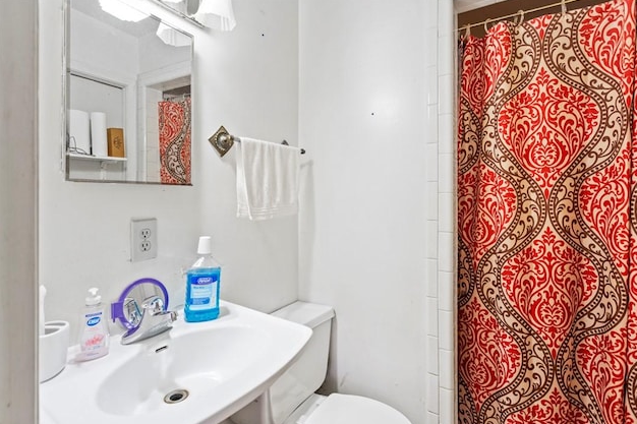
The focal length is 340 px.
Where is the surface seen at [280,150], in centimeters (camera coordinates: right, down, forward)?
(-15, -24, 132)

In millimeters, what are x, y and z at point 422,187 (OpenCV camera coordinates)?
(392, -92, 1261)

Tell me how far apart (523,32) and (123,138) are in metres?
1.28

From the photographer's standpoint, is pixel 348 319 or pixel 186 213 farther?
pixel 348 319

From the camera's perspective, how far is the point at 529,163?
111cm

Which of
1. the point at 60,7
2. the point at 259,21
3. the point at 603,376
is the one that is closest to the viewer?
the point at 60,7

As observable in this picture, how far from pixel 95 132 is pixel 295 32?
41.2 inches

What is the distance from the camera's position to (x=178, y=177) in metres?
1.03

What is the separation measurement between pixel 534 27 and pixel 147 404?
156 cm

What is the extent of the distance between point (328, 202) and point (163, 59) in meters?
0.81

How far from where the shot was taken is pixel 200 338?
0.92 meters

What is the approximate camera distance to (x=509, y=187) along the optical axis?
113 cm

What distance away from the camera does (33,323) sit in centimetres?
25

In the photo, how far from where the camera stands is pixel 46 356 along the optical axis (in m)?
0.66

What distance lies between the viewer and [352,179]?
1.42 metres

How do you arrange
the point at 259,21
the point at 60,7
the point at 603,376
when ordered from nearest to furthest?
the point at 60,7 < the point at 603,376 < the point at 259,21

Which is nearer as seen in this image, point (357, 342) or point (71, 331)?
point (71, 331)

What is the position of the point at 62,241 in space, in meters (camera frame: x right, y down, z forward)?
(-0.60, 0.07, 0.79)

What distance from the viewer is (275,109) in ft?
4.66

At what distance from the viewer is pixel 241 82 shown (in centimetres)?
126

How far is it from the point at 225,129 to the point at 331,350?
103 cm

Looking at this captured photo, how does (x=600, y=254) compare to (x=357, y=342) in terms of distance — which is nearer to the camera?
(x=600, y=254)

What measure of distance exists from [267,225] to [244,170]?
301 millimetres
